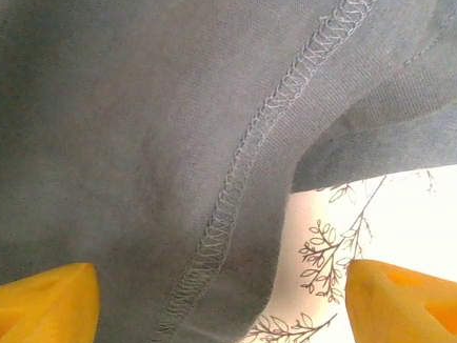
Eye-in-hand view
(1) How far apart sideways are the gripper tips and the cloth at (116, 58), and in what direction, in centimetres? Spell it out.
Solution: Left: three centimetres
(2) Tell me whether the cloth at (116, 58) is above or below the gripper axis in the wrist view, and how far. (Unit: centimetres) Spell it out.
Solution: Up: four centimetres
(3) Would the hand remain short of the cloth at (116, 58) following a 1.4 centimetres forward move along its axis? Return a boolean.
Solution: True
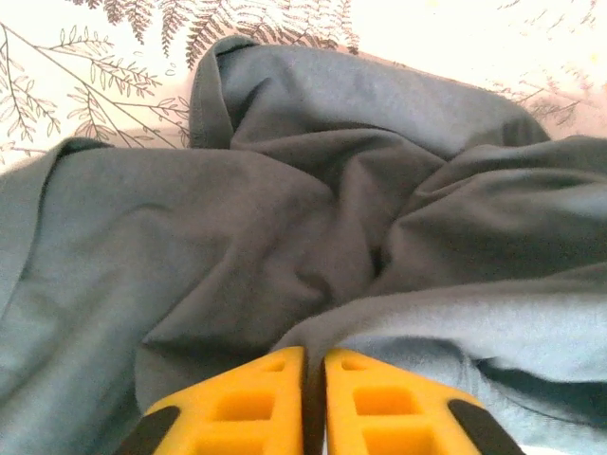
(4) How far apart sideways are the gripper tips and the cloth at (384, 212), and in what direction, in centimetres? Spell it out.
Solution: Right: four centimetres
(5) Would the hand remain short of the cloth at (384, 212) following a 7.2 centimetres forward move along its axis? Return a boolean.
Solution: True
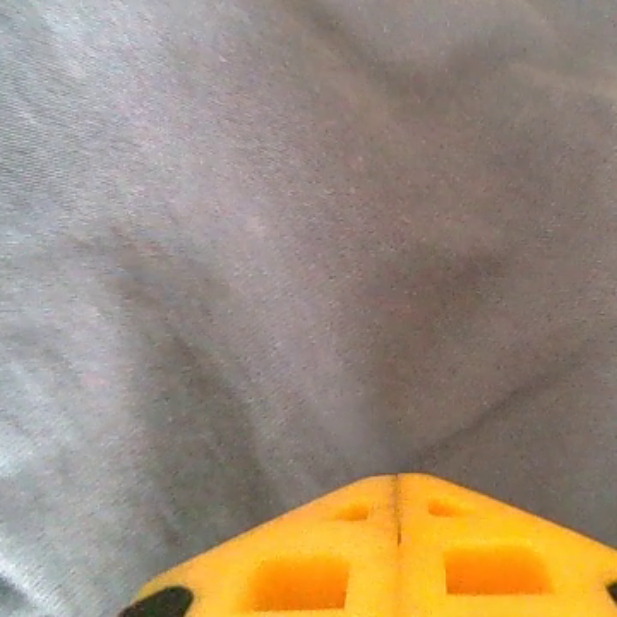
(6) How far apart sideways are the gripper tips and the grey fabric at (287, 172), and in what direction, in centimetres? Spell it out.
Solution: Left: two centimetres
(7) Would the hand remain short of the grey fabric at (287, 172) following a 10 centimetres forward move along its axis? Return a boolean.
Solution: False
